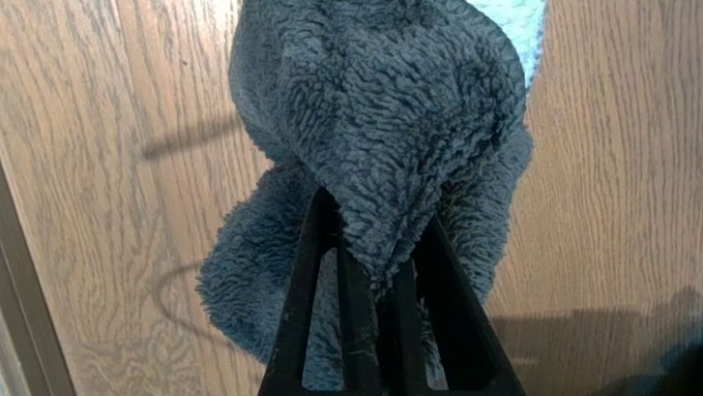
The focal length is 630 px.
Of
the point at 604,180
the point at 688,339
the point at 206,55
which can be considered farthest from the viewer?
the point at 688,339

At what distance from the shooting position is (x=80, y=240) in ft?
1.662

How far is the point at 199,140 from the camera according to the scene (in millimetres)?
481

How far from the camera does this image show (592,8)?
0.454 metres

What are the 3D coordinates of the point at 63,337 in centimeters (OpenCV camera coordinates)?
(-25.6, 12.4, 54.0)

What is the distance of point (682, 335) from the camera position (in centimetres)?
55.7

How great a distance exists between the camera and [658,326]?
0.553m

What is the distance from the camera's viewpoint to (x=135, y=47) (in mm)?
453

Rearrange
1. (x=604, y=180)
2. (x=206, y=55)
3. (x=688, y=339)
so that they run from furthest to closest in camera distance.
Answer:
(x=688, y=339) > (x=604, y=180) > (x=206, y=55)

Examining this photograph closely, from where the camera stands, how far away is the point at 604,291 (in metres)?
0.540

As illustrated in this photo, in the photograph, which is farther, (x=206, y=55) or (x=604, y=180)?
(x=604, y=180)

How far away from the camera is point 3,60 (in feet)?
1.475

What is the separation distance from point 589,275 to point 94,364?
17.28 inches

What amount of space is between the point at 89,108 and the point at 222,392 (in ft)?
0.912

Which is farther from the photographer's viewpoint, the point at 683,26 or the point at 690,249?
the point at 690,249

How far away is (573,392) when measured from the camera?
57.7 centimetres

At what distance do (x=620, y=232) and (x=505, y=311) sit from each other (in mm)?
112

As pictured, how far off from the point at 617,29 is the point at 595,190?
121 mm

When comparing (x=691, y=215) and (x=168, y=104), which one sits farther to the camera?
(x=691, y=215)

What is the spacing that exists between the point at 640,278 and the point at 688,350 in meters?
0.091

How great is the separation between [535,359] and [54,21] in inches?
18.71

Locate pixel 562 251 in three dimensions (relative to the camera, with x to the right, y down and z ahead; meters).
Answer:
(0.171, 0.044, 0.525)

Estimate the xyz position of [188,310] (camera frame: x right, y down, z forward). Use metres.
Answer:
(-0.141, 0.098, 0.535)
